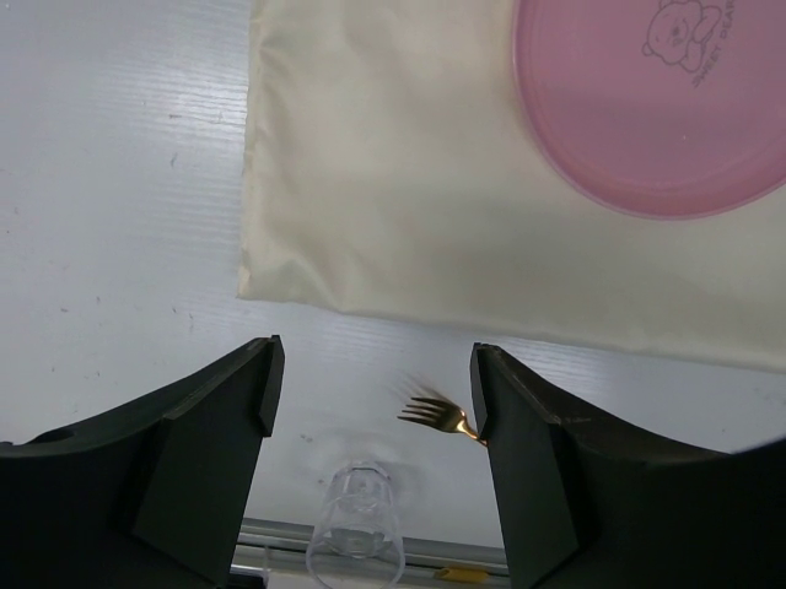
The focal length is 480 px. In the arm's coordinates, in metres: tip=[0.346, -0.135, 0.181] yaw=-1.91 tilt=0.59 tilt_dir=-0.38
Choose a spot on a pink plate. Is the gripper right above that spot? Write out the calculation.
Pink plate: at (653, 98)
Going straight down, the gripper lands at: (378, 249)
Error right in the image ≈ 0.160 m
Error up in the image ≈ 0.090 m
Image right, in the arm's axes = (cos(yaw), sin(yaw)) = (cos(-1.91), sin(-1.91)) = (-0.333, -0.943)
Image up, in the arm's axes = (-sin(yaw), cos(yaw)) = (0.943, -0.333)
Move = error right × image right + error up × image up = 0.160 × (-0.333, -0.943) + 0.090 × (0.943, -0.333) = (0.032, -0.181) m
Goal = tip + move = (0.346, -0.135) + (0.032, -0.181) = (0.378, -0.316) m
Length of the move = √(0.032² + (-0.181)²) = 0.184 m
Lined up (within 0.02 m)? 0.184 ≥ 0.02, so no
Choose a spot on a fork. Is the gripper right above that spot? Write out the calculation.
Fork: at (435, 411)
Going straight down, the gripper lands at: (378, 249)
Error right in the image ≈ 0.040 m
Error up in the image ≈ -0.120 m
Image right, in the arm's axes = (cos(yaw), sin(yaw)) = (cos(-1.91), sin(-1.91)) = (-0.333, -0.943)
Image up, in the arm's axes = (-sin(yaw), cos(yaw)) = (0.943, -0.333)
Move = error right × image right + error up × image up = 0.040 × (-0.333, -0.943) + (-0.120) × (0.943, -0.333) = (-0.126, 0.002) m
Goal = tip + move = (0.346, -0.135) + (-0.126, 0.002) = (0.220, -0.133) m
Length of the move = √((-0.126)² + 0.002²) = 0.126 m
Lined up (within 0.02 m)? 0.126 ≥ 0.02, so no
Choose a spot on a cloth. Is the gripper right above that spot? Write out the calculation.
Cloth: at (405, 199)
Going straight down, the gripper lands at: (378, 249)
Error right in the image ≈ 0.017 m
Error up in the image ≈ 0.032 m
Image right, in the arm's axes = (cos(yaw), sin(yaw)) = (cos(-1.91), sin(-1.91)) = (-0.333, -0.943)
Image up, in the arm's axes = (-sin(yaw), cos(yaw)) = (0.943, -0.333)
Move = error right × image right + error up × image up = 0.017 × (-0.333, -0.943) + 0.032 × (0.943, -0.333) = (0.025, -0.027) m
Goal = tip + move = (0.346, -0.135) + (0.025, -0.027) = (0.371, -0.162) m
Length of the move = √(0.025² + (-0.027)²) = 0.037 m
Lined up (within 0.02 m)? 0.037 ≥ 0.02, so no
